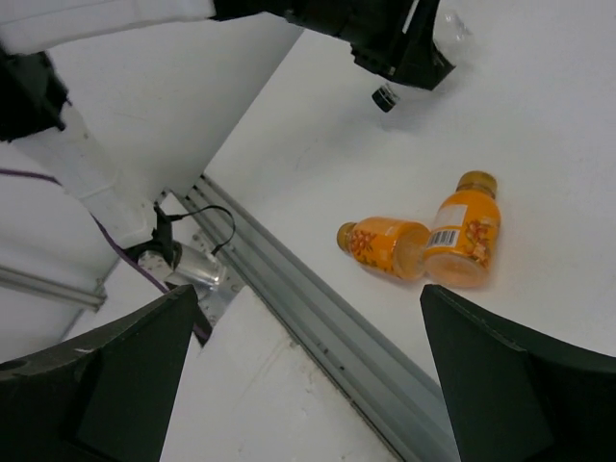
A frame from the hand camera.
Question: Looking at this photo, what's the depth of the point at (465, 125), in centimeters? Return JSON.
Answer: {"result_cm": 47.2}

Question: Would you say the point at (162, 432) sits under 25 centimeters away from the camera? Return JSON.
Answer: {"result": true}

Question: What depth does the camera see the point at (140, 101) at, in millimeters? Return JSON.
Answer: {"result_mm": 770}

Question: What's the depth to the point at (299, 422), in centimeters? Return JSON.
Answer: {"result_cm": 43.7}

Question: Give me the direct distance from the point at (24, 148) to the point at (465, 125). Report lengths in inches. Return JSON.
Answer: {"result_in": 19.4}

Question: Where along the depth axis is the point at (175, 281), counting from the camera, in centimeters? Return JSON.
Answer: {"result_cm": 59.7}

